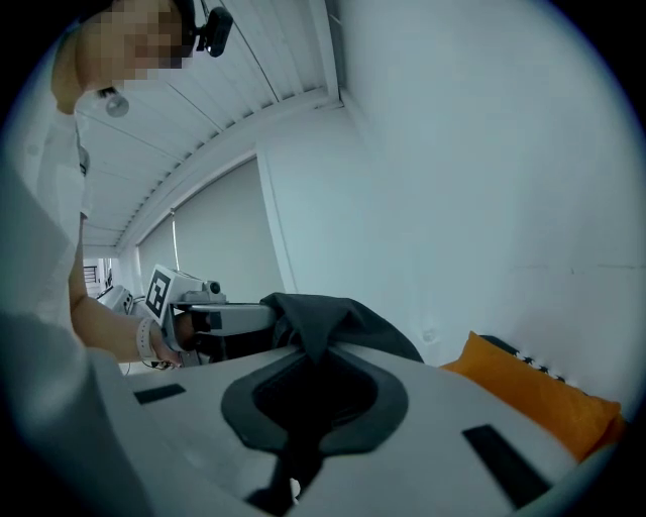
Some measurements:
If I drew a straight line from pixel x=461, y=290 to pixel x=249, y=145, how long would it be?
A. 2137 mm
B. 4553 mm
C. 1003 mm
A
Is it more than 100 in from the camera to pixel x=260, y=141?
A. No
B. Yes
A
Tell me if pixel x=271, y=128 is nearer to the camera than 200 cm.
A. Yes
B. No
A
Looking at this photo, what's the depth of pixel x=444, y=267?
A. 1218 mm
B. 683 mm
B
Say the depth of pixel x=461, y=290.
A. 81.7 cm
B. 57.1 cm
B
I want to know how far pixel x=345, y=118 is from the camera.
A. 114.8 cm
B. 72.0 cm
A
